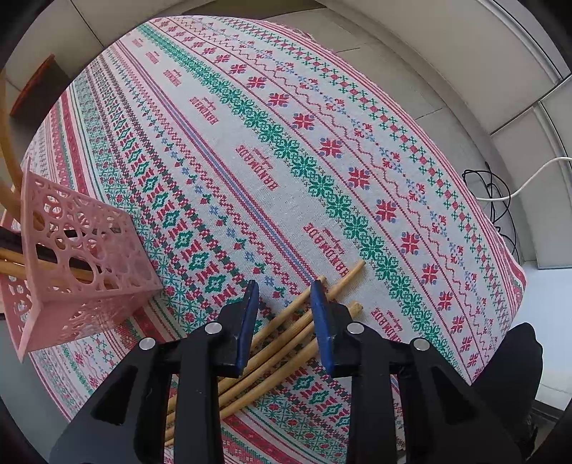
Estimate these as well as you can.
[request] Depth of the point at 430,71 minus depth of the point at 278,241, in metres? Round it.
[reply] It's 0.27m deeper.
[request] Please compute the straight-line distance between the point at 278,241 and the point at 191,372. Report lengths in metres. Round it.
[reply] Close to 0.09m.
[request] Give me the range from the camera to the point at 230,87. Report lengths in metres. Round it.
[reply] 0.15m, roughly.
[request] Can you see whether the point at 191,372 or the point at 336,255 is farther from the camera?
[reply] It's the point at 336,255.
[request] What's the as-the-crow-flies distance from the point at 462,231 to the point at 230,87, in metres? Round it.
[reply] About 0.22m.
[request] Work out how far the point at 292,205 is from the camera's viewpoint. Report lengths in metres. Round it.
[reply] Around 0.14m.
[request] What's the distance to the point at 462,231 from the camera position, in metres? Round it.
[reply] Looks like 0.14m.
